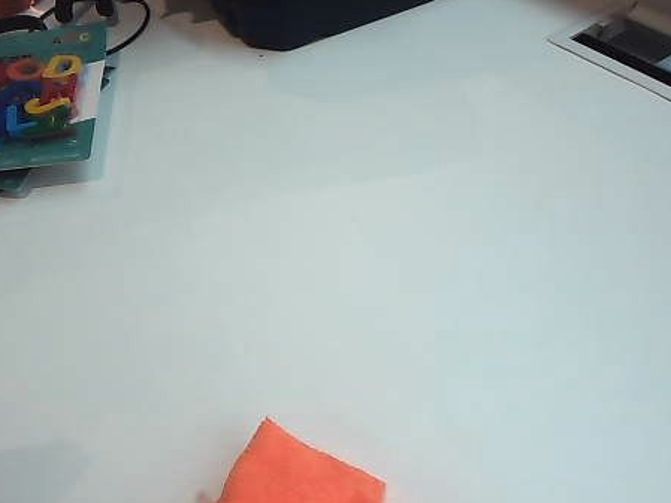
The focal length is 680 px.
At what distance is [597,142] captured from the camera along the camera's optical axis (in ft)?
1.65

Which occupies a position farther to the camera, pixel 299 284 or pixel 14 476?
pixel 299 284

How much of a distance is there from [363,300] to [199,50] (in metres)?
0.33

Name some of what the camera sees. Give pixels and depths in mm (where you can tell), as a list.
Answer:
- black cable [147,12]
- cloth [284,470]: 309 mm
- letter magnets [3,99]: 517 mm

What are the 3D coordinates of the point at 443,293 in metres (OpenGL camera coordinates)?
(0.065, -0.026, -0.414)

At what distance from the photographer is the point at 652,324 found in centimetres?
38.9

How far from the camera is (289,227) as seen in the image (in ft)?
1.51

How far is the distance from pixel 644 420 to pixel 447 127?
26.3 cm

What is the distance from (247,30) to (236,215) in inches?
8.73

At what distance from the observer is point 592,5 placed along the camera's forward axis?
0.64 meters

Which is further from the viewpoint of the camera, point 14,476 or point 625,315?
point 625,315

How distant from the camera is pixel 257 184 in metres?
0.49

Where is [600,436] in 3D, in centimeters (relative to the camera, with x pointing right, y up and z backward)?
(13.3, -9.3, -34.4)

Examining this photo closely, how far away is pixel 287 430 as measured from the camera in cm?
35.6

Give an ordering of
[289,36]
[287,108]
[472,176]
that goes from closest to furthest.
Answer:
[472,176] < [287,108] < [289,36]

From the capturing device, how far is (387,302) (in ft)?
1.35

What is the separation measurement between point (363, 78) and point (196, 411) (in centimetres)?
33.0

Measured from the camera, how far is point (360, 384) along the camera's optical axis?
1.222ft
